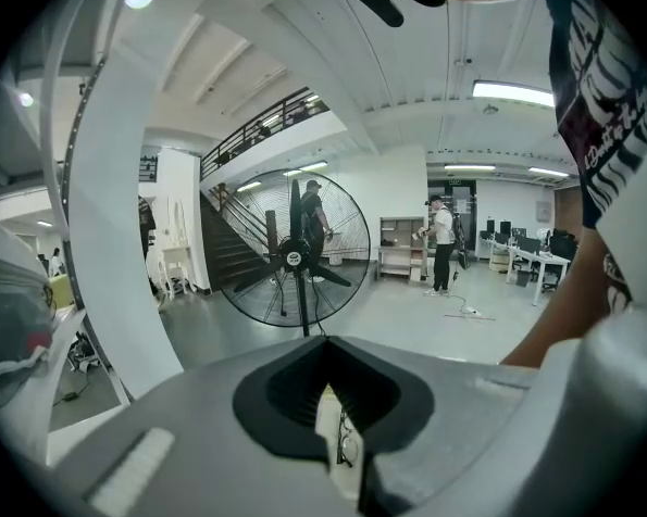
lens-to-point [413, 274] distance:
2.9 m
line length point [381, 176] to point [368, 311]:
2.7 m
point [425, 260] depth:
2.9 m
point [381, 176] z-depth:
3.1 m
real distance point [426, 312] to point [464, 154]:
3.6 m
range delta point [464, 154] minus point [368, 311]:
0.5 m
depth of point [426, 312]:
2.0 m
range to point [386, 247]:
3.2 m
